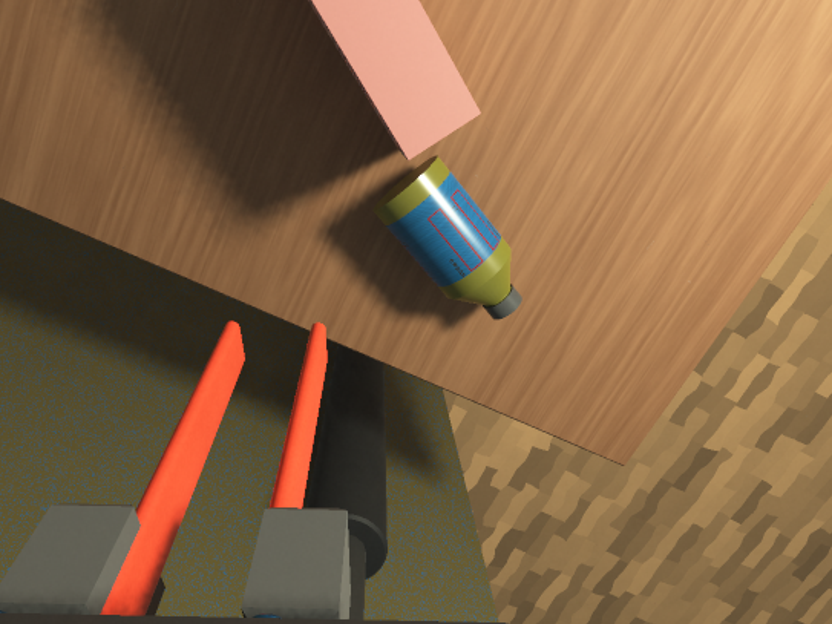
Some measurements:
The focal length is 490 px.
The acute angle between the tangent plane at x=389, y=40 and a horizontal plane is 0°.
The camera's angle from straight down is 21°.
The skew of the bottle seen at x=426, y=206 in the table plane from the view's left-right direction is 51°.
